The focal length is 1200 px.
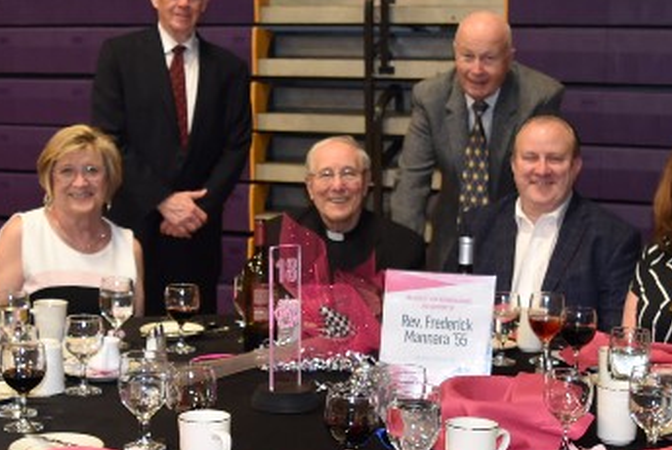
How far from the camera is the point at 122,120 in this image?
4989mm

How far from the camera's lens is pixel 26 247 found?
381 cm

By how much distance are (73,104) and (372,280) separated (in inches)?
196

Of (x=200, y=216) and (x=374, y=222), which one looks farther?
(x=200, y=216)

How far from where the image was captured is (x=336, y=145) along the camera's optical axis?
3.88 m

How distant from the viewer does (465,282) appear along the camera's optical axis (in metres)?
2.31

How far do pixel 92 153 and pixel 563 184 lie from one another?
1.48 m

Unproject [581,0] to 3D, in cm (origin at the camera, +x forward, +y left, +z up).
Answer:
(647, -130, 118)

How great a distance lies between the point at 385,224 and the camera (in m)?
4.03

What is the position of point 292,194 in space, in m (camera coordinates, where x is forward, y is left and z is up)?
(7.18, 0.26, 0.18)

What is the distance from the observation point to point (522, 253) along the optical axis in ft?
12.5

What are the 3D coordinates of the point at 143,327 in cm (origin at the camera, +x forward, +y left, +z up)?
(326, 53, -28)

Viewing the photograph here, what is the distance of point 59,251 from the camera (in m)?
3.83

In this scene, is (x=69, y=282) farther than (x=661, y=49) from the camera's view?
No

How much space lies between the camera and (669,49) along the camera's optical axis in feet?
20.7

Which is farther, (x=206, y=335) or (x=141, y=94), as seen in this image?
(x=141, y=94)

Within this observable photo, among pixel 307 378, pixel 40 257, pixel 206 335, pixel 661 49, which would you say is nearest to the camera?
pixel 307 378

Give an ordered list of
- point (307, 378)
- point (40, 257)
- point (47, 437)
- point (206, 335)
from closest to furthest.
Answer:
point (47, 437) → point (307, 378) → point (206, 335) → point (40, 257)

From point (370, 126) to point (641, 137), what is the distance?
1461 mm

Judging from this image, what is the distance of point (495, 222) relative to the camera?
3899 mm

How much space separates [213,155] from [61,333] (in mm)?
2298

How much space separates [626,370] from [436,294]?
0.39 m

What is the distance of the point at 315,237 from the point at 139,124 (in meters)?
2.56
